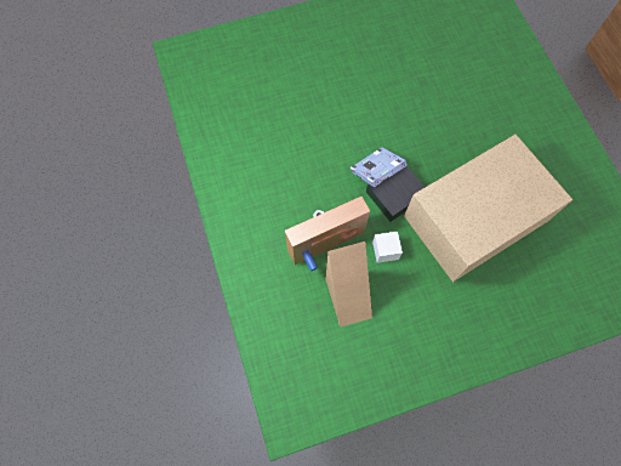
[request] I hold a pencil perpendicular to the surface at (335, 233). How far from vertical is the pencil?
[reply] 89°
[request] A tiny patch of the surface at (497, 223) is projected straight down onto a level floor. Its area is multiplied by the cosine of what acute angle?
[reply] 0°
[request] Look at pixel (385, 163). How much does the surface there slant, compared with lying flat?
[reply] 33°
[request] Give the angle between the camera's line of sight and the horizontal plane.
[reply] 70°
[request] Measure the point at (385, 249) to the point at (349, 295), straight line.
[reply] 0.111 m
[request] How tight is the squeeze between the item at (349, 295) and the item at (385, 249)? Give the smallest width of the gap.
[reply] 0.039 m
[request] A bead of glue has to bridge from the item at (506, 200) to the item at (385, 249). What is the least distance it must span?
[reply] 0.042 m
